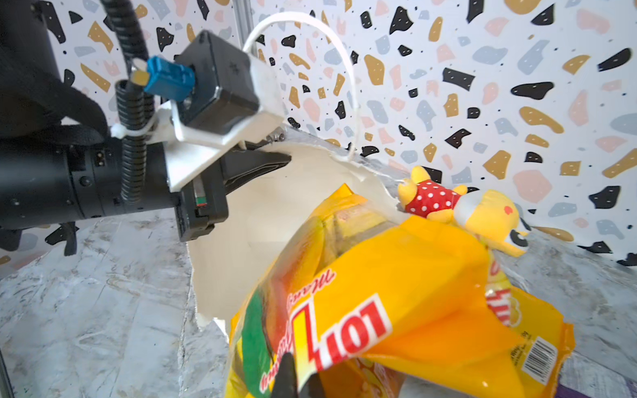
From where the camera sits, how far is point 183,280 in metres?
0.443

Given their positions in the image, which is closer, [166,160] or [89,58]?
[166,160]

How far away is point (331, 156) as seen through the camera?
0.255 meters

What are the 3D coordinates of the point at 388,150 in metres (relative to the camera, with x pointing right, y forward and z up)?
(0.163, 0.670, 0.107)

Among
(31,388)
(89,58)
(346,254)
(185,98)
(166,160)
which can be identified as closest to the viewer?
(346,254)

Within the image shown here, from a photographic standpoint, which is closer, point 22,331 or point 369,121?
point 22,331

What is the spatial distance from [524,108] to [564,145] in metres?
0.082

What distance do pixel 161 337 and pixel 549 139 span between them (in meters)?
0.673

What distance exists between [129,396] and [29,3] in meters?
0.400

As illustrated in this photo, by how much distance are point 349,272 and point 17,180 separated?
0.591ft

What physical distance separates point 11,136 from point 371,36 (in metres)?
0.571

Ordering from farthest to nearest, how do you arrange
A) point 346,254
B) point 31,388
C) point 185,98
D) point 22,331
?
point 22,331, point 31,388, point 185,98, point 346,254

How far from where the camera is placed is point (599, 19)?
384 mm

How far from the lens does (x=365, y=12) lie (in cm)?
54.3

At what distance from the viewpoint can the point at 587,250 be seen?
51.6 centimetres

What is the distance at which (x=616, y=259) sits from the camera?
0.502 m

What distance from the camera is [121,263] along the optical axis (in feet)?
1.526

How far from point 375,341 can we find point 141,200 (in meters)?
0.169

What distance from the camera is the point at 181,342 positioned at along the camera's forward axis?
1.217 feet

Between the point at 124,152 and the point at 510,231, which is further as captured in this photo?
the point at 510,231

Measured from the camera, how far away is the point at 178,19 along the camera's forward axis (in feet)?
1.956

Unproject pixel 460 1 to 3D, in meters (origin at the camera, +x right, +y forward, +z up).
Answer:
(0.218, 0.453, 0.286)

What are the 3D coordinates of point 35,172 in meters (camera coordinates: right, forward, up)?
(-0.155, 0.138, 0.013)
